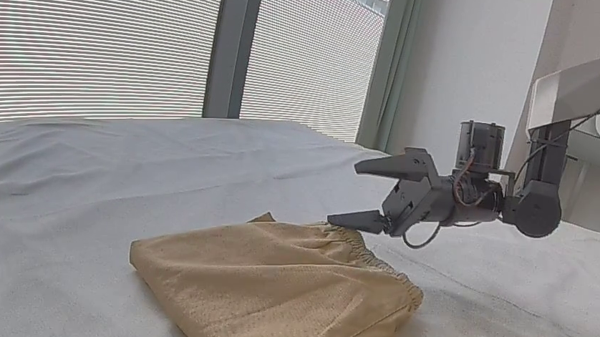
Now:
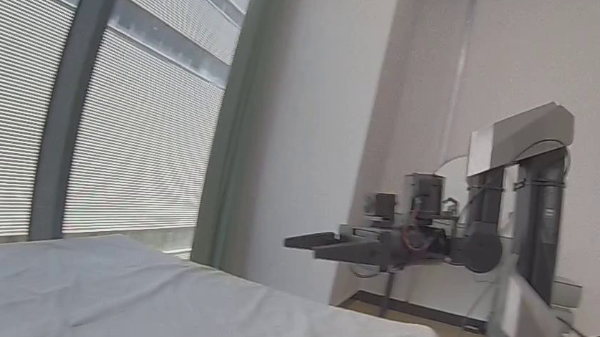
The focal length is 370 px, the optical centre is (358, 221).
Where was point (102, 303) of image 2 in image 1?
[297, 166]
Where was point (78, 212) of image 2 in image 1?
[252, 97]
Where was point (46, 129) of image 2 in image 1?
[223, 14]
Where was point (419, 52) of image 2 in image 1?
out of view
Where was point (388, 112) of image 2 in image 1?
[562, 20]
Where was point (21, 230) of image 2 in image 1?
[196, 112]
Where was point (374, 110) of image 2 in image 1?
[551, 14]
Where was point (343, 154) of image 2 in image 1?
[517, 59]
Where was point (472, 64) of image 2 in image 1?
out of view
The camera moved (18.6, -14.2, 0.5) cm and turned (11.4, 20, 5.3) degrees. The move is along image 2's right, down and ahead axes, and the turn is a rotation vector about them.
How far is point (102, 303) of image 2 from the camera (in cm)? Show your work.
In image 1: (297, 166)
Lens distortion: too large to triangulate
Estimated depth ≈ 81.8 cm
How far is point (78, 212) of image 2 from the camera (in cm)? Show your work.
In image 1: (252, 97)
Lens distortion: too large to triangulate
Estimated depth ≈ 134.0 cm
